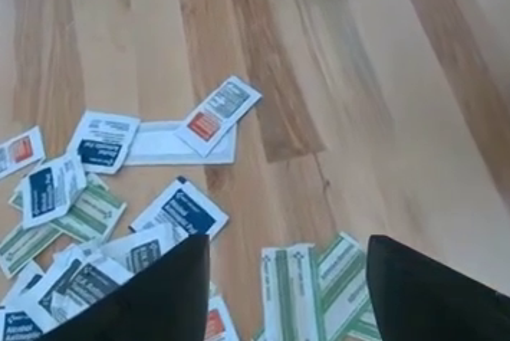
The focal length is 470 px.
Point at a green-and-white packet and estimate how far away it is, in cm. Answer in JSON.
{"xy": [293, 315], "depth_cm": 27.1}
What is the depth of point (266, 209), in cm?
30.3
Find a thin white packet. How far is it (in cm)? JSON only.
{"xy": [233, 98], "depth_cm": 34.2}
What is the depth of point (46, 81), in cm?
39.1
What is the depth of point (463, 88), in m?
0.310
